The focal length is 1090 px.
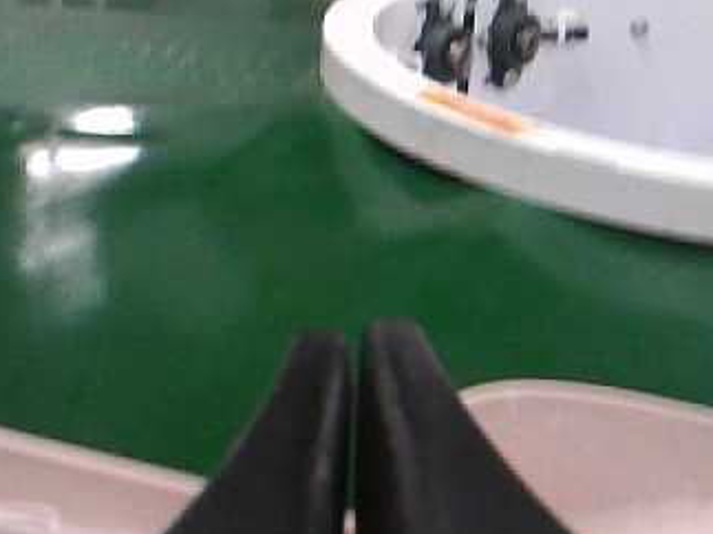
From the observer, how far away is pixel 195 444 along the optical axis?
0.415 m

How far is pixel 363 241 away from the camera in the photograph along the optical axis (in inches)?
22.53

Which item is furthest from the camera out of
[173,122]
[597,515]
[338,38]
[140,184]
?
[338,38]

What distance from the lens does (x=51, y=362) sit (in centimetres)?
45.4

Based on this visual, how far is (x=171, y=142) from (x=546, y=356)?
0.300 meters

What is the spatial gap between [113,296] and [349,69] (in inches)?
10.81

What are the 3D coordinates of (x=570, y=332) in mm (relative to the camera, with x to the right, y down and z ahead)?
(97, 29, 503)

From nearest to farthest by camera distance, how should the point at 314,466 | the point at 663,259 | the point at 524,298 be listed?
the point at 314,466 < the point at 524,298 < the point at 663,259

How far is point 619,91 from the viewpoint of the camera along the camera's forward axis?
1.130m

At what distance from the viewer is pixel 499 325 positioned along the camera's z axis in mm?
503

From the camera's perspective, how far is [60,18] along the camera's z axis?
0.923 meters

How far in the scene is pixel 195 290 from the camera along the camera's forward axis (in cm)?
51.5

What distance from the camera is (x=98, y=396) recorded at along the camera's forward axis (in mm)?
436

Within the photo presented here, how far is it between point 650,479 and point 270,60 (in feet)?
1.782

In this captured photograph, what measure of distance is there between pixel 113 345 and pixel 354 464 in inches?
14.76

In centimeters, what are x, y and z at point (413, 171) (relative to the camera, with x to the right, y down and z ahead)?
(3.5, -5.8, 65.8)

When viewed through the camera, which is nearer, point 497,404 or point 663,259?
point 497,404

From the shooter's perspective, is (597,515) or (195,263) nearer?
(597,515)

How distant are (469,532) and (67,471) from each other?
0.651 ft

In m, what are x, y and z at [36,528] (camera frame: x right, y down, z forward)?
(-0.072, 0.058, 0.254)

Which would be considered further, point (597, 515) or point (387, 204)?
point (387, 204)

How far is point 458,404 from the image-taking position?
0.099 metres

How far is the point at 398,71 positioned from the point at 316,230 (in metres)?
0.176
